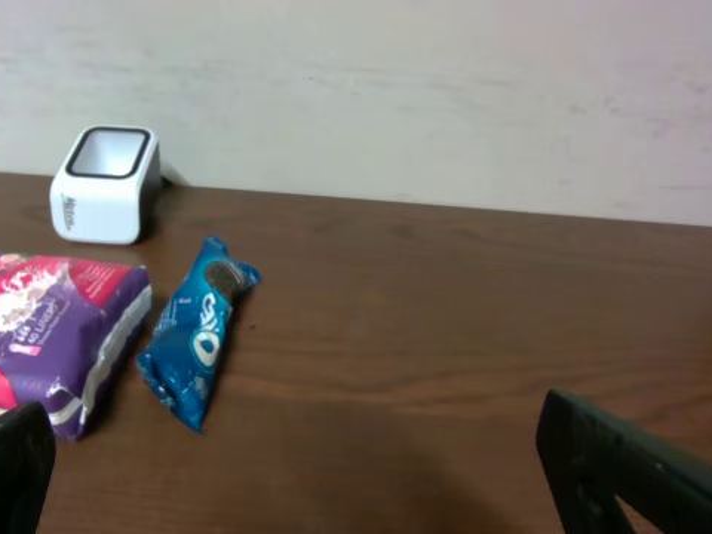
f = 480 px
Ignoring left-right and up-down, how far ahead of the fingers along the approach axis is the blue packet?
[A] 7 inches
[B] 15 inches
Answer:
[A]
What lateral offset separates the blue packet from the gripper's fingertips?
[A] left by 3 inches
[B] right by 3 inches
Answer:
[A]
